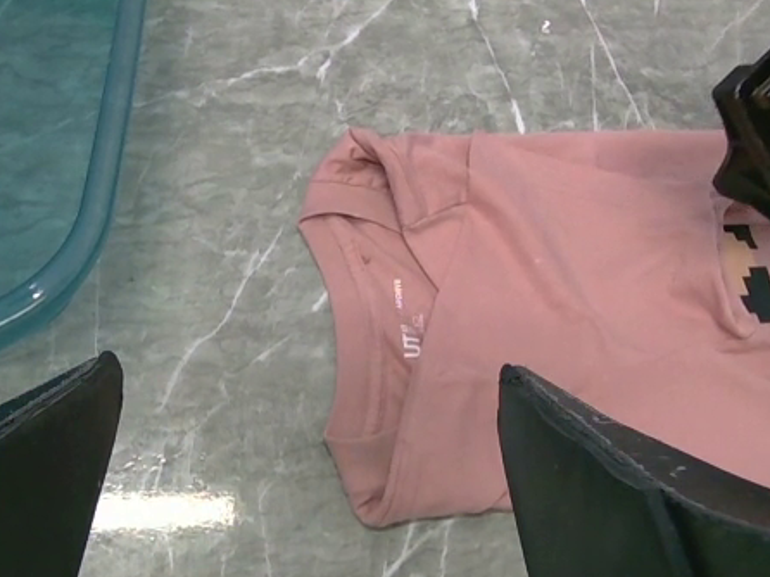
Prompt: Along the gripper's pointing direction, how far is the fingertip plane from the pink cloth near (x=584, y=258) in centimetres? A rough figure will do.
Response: 22

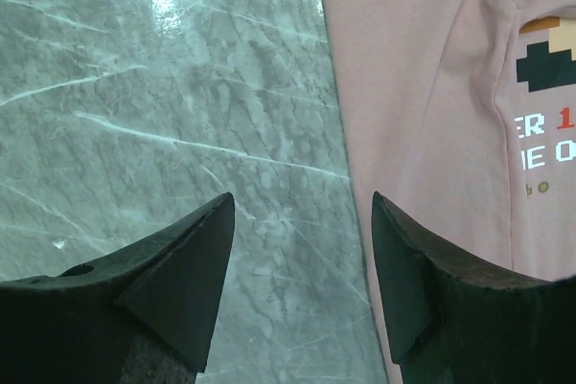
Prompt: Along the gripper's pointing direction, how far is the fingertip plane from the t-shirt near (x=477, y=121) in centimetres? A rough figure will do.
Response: 8

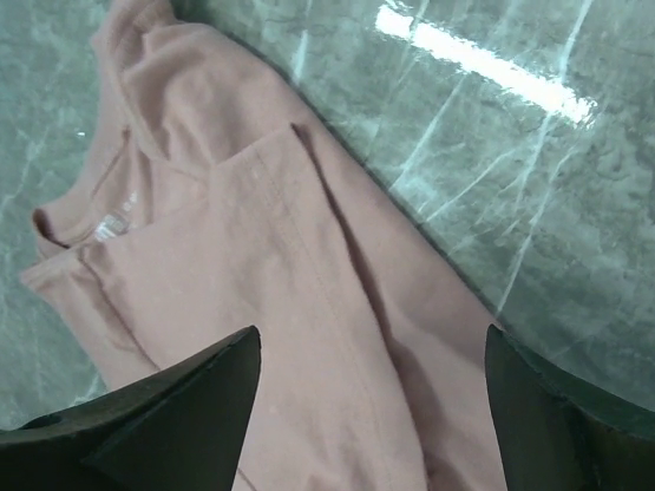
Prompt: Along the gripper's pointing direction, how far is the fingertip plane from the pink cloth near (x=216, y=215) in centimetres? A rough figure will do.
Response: 8

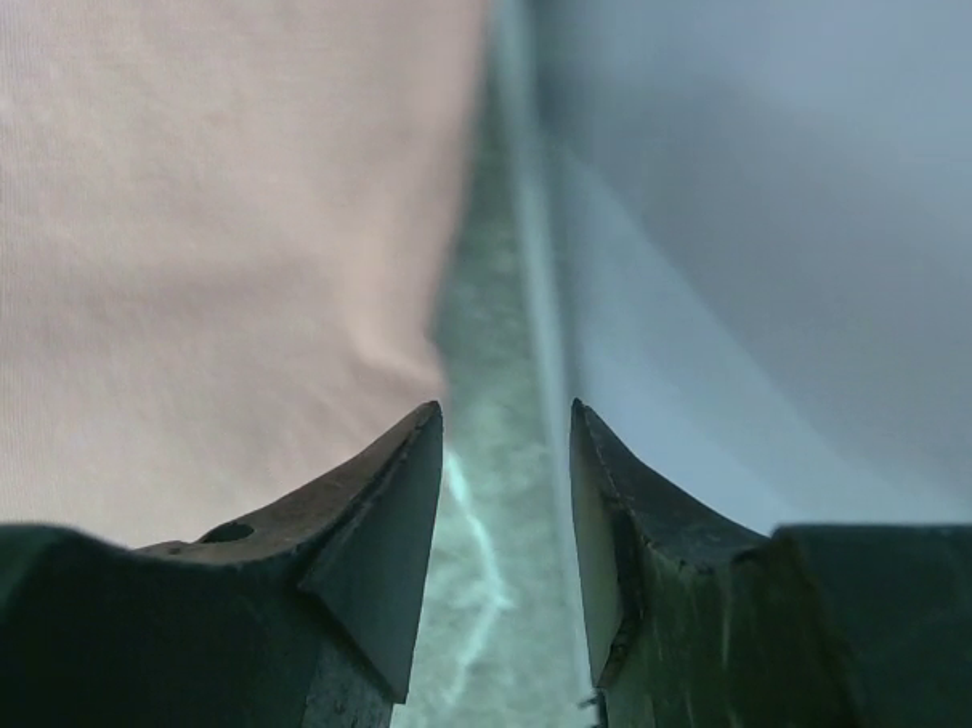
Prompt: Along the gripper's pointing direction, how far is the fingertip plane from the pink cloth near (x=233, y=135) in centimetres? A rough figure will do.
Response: 7

